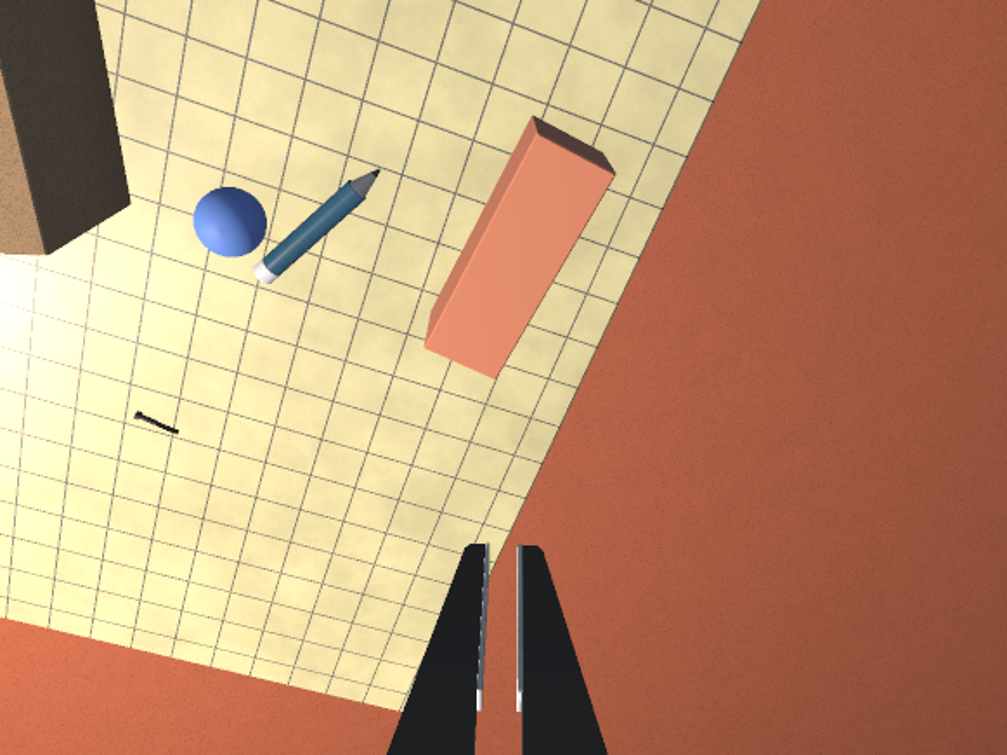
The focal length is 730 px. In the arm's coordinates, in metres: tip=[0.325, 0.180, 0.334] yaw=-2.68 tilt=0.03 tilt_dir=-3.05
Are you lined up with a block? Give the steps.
Block: pixel (517, 246)
Spot straight below the gripper: (497, 170)
Error right in the picture: about 0.012 m
Error up in the picture: about -0.030 m
Picture right, in the arm's axes = (cos(yaw), sin(yaw)) = (cos(-2.68), sin(-2.68)) = (-0.895, -0.445)
Picture up, in the arm's axes = (-sin(yaw), cos(yaw)) = (0.445, -0.895)
Move = error right * picture right + error up * picture up = 0.012 * (-0.895, -0.445) + (-0.030) * (0.445, -0.895) = (-0.024, 0.022) m
Target = tip + move = (0.325, 0.180) + (-0.024, 0.022) = (0.301, 0.202) m
Distance to move = sqrt((-0.024)^2 + 0.022^2) = 0.033 m
Lined up (within 0.02 m)? 0.033 >= 0.02, so no
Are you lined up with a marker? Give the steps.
Marker: pixel (314, 227)
Spot straight below the gripper: (497, 170)
Error right in the picture: about -0.114 m
Error up in the picture: about -0.035 m
Picture right, in the arm's axes = (cos(yaw), sin(yaw)) = (cos(-2.68), sin(-2.68)) = (-0.895, -0.445)
Picture up, in the arm's axes = (-sin(yaw), cos(yaw)) = (0.445, -0.895)
Move = error right * picture right + error up * picture up = -0.114 * (-0.895, -0.445) + (-0.035) * (0.445, -0.895) = (0.086, 0.082) m
Target = tip + move = (0.325, 0.180) + (0.086, 0.082) = (0.411, 0.262) m
Distance to move = sqrt(0.086^2 + 0.082^2) = 0.119 m
Lined up (within 0.02 m)? 0.119 >= 0.02, so no
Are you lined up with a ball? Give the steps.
Ball: pixel (229, 222)
Spot straight below the gripper: (497, 170)
Error right in the picture: about -0.157 m
Error up in the picture: about -0.024 m
Picture right, in the arm's axes = (cos(yaw), sin(yaw)) = (cos(-2.68), sin(-2.68)) = (-0.895, -0.445)
Picture up, in the arm's axes = (-sin(yaw), cos(yaw)) = (0.445, -0.895)
Move = error right * picture right + error up * picture up = -0.157 * (-0.895, -0.445) + (-0.024) * (0.445, -0.895) = (0.130, 0.091) m
Target = tip + move = (0.325, 0.180) + (0.130, 0.091) = (0.455, 0.271) m
Distance to move = sqrt(0.130^2 + 0.091^2) = 0.159 m
Lined up (within 0.02 m)? 0.159 >= 0.02, so no
